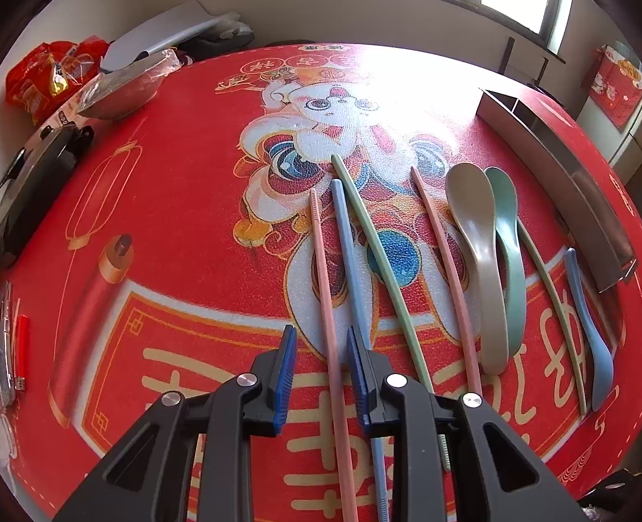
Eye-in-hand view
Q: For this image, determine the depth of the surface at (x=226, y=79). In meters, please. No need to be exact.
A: approximately 0.30 m
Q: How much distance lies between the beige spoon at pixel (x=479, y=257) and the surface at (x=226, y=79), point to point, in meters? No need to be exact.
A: approximately 0.40 m
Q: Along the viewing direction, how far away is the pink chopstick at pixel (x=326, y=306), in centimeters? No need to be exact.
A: approximately 14 cm
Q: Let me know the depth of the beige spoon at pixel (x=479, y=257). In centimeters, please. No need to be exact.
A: approximately 13 cm
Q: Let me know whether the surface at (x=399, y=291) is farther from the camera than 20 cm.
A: no
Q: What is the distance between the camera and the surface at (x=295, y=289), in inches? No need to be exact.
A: approximately 6 in
